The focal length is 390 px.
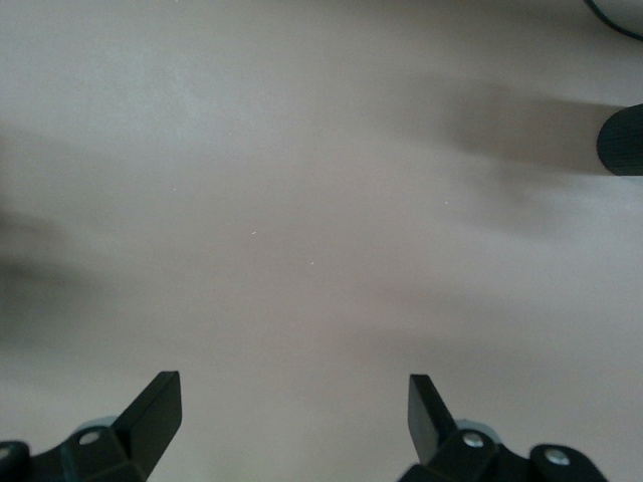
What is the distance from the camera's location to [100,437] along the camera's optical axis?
10.6 cm

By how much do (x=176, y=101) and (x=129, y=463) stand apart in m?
0.534

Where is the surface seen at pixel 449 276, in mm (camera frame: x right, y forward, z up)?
(188, 582, -51)

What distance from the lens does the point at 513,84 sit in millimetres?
537

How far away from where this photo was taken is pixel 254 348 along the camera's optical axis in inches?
23.69

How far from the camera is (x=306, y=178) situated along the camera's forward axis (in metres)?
0.560

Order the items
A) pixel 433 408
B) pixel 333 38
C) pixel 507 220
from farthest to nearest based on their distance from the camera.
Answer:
pixel 507 220, pixel 333 38, pixel 433 408

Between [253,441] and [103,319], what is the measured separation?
1.002ft

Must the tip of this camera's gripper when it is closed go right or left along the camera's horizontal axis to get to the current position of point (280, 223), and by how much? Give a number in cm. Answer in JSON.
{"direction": "left", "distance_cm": 5.2}

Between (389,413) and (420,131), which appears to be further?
(389,413)

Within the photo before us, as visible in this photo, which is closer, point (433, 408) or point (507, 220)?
point (433, 408)

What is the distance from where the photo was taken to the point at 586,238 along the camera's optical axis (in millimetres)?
572

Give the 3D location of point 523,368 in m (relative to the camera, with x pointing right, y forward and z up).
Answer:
(0.314, 0.605, -0.197)

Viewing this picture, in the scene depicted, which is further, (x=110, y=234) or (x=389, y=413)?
(x=389, y=413)

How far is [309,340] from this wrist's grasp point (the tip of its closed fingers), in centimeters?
44.5

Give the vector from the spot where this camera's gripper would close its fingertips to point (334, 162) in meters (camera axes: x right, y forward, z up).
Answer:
(0.025, 0.392, 0.175)

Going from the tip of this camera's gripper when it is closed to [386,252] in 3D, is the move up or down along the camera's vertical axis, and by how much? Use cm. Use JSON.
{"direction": "up", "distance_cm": 4.5}

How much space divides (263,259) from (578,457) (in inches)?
19.98

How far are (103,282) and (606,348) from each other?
781 mm

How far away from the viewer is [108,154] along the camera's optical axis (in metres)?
0.554

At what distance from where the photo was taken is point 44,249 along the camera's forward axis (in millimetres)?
577

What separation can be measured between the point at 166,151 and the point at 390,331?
0.425 meters

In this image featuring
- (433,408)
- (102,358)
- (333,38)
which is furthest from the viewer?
(102,358)

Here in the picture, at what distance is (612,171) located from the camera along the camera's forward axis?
0.550 meters

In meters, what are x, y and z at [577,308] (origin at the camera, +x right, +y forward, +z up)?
(0.387, 0.590, -0.101)

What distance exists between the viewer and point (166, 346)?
1.974 feet

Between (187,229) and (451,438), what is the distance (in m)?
0.526
